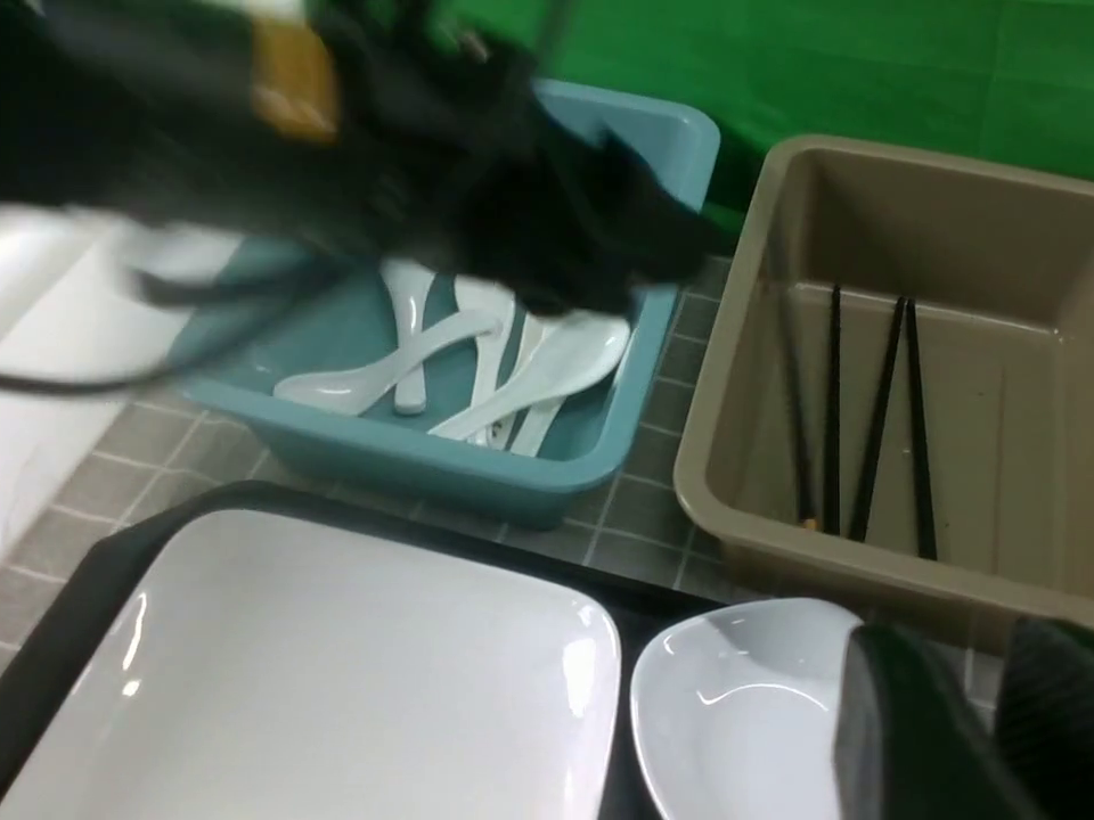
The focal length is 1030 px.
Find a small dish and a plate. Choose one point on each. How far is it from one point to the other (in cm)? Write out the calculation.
Small dish: pixel (741, 667), depth ≈ 48.1 cm
Plate: pixel (335, 675), depth ≈ 48.1 cm
Offset in the image plane ≈ 18.8 cm
Depth offset = 48.1 - 48.1 = 0.0 cm
Total distance = √(offset in the image plane² + depth offset²) = √(18.8² + 0.0²) = 18.8 cm
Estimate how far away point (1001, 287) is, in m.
0.64
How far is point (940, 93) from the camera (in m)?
0.58
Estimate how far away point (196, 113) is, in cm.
23.9
